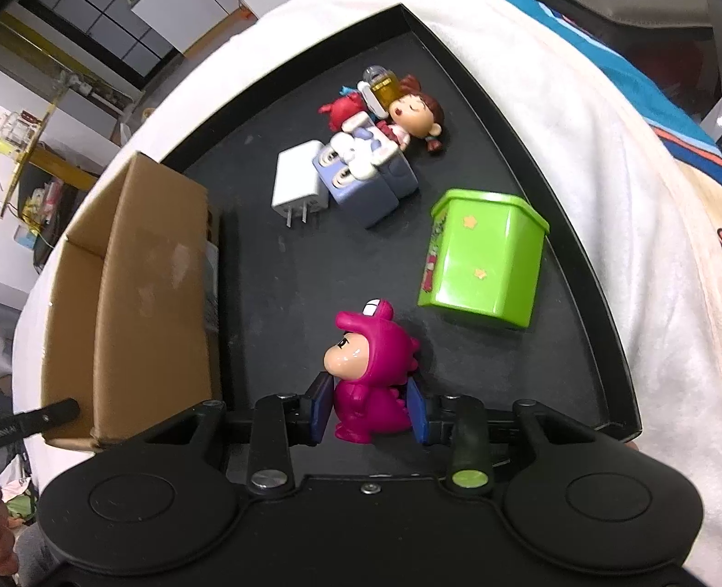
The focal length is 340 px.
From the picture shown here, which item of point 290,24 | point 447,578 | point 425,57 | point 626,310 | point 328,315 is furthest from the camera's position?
point 290,24

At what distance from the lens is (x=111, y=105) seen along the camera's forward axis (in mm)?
2039

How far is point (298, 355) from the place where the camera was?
0.198 metres

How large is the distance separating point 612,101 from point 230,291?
28.5cm

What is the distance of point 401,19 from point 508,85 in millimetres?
137

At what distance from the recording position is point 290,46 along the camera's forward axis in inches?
13.25

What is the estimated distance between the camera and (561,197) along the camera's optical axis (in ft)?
0.471

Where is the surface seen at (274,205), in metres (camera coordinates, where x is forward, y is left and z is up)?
(0.214, 0.057, 0.057)

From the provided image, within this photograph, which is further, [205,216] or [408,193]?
[205,216]

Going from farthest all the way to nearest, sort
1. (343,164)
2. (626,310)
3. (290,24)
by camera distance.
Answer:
(290,24) > (343,164) > (626,310)

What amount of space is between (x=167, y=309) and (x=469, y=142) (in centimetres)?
20.4

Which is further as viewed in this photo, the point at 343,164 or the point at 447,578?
the point at 343,164

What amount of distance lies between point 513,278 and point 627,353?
0.070 metres

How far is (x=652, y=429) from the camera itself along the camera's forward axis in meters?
0.100

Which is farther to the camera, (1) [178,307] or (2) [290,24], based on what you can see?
(2) [290,24]

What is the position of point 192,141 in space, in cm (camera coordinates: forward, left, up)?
(30.2, 17.8, 16.0)

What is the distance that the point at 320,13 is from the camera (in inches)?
13.19

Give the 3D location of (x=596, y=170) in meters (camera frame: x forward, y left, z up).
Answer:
(0.135, -0.118, 0.063)

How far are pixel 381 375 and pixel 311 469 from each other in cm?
9.3

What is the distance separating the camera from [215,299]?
218 millimetres

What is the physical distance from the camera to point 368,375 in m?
0.123

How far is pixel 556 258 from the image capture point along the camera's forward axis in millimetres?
150

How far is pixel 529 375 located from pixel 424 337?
5.5cm
